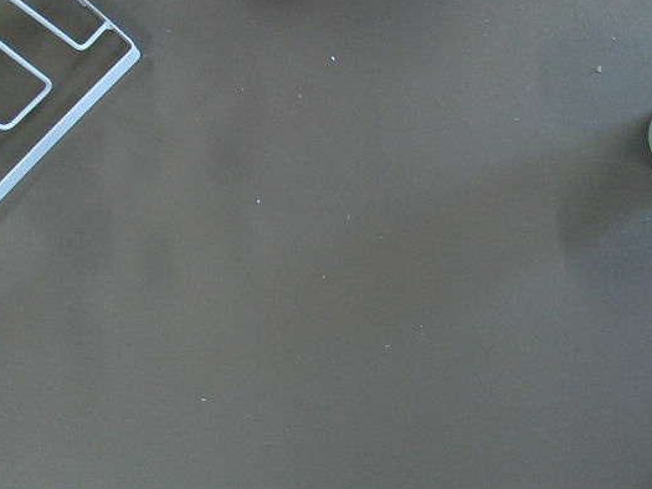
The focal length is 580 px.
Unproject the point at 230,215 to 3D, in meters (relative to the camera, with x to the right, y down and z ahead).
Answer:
(-0.063, -0.019, 0.377)

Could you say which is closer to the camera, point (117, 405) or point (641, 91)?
point (117, 405)

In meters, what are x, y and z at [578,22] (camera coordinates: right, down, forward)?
(0.173, -0.153, 0.400)

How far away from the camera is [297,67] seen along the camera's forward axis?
388mm

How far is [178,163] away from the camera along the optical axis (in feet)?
1.242

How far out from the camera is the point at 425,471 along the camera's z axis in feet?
1.206

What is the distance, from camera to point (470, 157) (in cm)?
38.8

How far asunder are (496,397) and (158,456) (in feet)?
0.708

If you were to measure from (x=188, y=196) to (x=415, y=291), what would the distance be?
0.161 meters

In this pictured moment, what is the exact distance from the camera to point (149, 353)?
367 mm

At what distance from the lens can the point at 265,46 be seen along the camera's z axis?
1.274ft

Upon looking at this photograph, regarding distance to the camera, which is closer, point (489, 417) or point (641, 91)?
point (489, 417)

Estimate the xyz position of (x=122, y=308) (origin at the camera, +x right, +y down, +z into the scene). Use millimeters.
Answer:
(-131, 41, 368)

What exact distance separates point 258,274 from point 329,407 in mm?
95

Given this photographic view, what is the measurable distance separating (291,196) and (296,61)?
9.3cm

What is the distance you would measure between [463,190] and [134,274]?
223mm

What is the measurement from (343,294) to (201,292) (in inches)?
3.60

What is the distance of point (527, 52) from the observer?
39.6 cm

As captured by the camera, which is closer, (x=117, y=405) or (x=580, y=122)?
(x=117, y=405)

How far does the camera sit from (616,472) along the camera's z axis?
1.223 ft

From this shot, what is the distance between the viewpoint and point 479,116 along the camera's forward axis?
1.281 feet
